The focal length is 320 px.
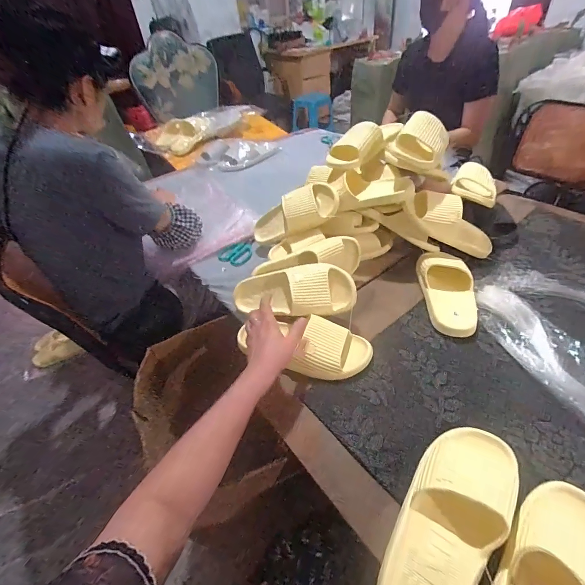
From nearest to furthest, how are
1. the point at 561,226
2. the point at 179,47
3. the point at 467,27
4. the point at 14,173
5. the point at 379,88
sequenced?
the point at 14,173
the point at 561,226
the point at 467,27
the point at 179,47
the point at 379,88

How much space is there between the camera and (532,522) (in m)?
0.382

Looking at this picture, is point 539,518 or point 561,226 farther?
point 561,226

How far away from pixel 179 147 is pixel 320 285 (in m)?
1.117

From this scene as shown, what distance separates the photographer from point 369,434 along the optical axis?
0.496 metres

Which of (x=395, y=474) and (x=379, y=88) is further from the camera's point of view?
(x=379, y=88)

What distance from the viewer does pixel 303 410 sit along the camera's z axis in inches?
21.12

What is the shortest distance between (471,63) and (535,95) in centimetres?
112.7

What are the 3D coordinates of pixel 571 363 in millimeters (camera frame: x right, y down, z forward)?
(470, 119, 548)

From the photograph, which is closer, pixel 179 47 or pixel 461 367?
pixel 461 367

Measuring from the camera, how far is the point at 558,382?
52.1cm

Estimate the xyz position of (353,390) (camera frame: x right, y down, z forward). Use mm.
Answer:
(103, 166, 550)

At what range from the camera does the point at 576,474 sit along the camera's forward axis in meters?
0.446

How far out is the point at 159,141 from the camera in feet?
4.647

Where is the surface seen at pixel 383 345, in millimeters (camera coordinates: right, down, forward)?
(173, 99, 614)

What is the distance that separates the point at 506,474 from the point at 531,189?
132.7cm

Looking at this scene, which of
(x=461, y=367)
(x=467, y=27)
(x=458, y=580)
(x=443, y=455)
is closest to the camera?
(x=458, y=580)

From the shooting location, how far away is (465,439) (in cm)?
45.8

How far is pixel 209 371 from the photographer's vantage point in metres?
0.829

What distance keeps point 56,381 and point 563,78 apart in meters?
3.056

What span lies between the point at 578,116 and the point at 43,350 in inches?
122.09

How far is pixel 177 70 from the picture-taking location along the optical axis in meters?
1.566

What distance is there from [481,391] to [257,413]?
0.370m
